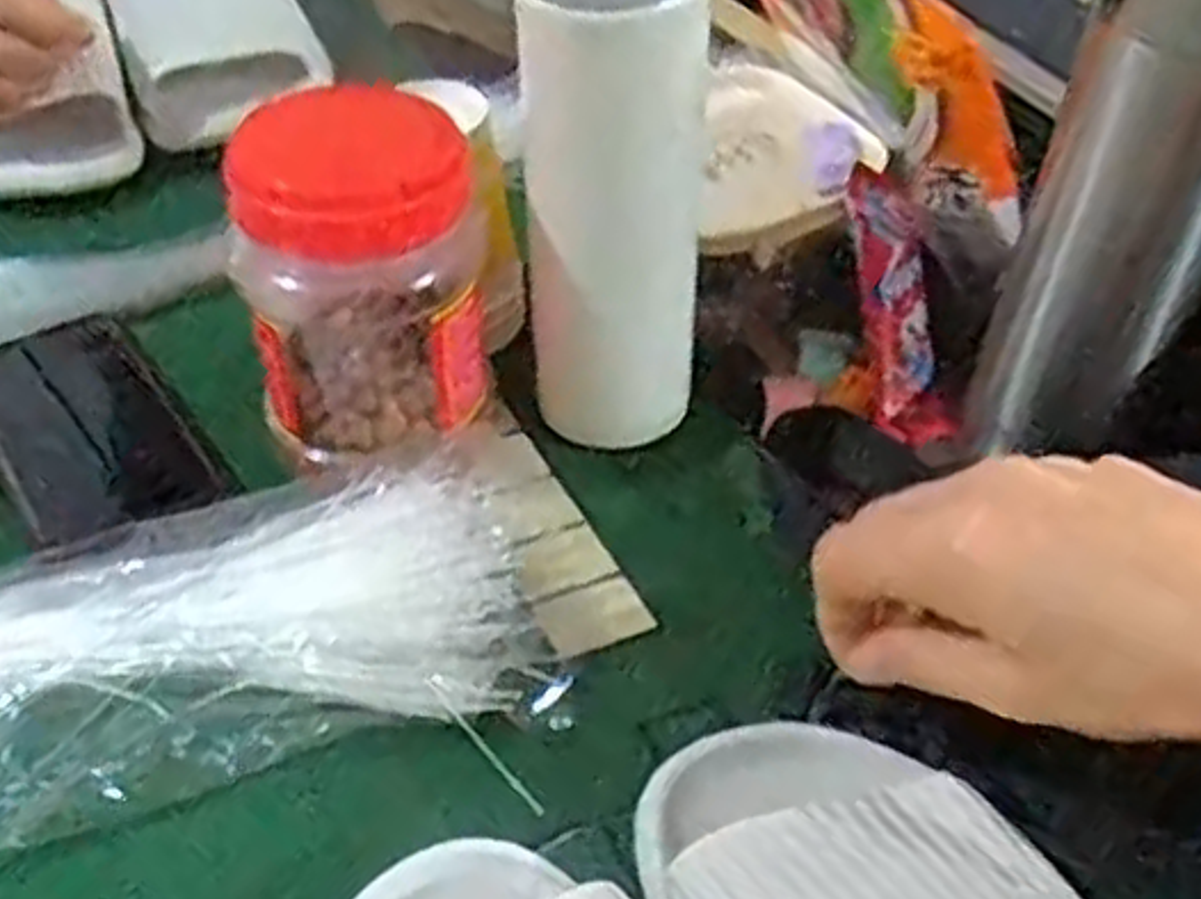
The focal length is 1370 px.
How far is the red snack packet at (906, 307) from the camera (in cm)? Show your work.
Endpoints: (867, 167), (917, 449)
Physical span ~ 11.6 cm
Apparent span = sqrt((917 - 867)**2 + (449 - 167)**2) = 286 px
Depth = focal length * physical span / apparent span = 1370 * 11.6 / 286 = 55.6 cm
